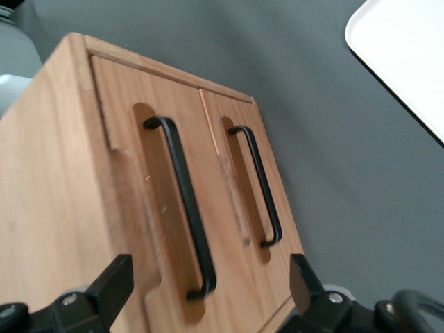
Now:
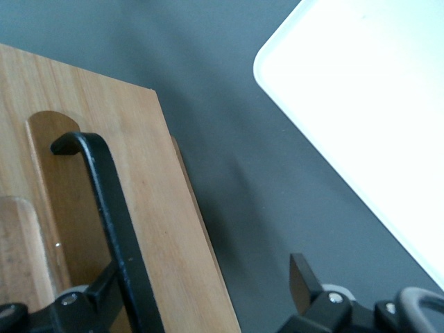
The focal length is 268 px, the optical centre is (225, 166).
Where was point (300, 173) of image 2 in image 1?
[385, 129]
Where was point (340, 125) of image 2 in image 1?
[434, 82]
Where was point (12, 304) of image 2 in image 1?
on the gripper
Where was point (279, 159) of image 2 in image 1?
[365, 116]
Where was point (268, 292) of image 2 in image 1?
[343, 240]
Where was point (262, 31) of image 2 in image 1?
out of view
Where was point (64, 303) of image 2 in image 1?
on the gripper
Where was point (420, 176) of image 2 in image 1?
out of view
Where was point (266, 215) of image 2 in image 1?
[346, 169]
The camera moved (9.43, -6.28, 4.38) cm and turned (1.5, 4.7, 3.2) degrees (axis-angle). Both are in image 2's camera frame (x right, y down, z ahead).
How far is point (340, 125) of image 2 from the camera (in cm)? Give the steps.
In image 1: (434, 82)
Lens distortion: small
Corrected for the turn = (434, 82) rotated by (-1.5, -4.7, -3.2) degrees = (395, 84)
Shift in x = 395 − 340 = 55 px
Pixels from centre = 395 − 225 = 170 px
Depth = (focal length × move right − pixels from centre × move ahead) ÷ shift = (268 × 9.43 − 170 × 4.38) ÷ 55 = (2527.24 − 744.6) ÷ 55 = 1782.64 ÷ 55 = 32.4 cm
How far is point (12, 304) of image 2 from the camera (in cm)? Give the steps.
In image 1: it moves with the camera, so can't triangulate
Depth by eye ≈ 9.5 cm
